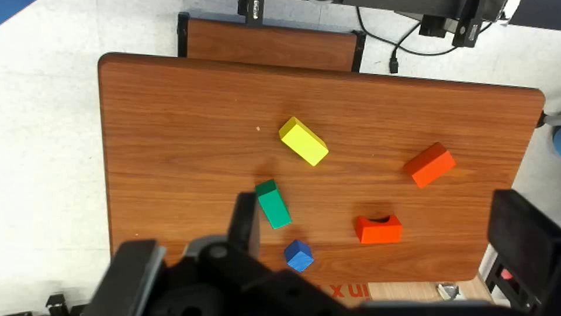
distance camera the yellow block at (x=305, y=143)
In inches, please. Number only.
22.0
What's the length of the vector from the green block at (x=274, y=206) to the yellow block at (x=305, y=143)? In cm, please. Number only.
9.3
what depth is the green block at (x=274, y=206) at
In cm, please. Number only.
56.9
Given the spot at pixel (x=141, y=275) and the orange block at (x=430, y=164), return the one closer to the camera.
spot at pixel (x=141, y=275)
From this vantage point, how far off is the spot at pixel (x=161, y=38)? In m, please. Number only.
1.224
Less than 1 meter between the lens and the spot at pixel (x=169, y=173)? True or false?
true
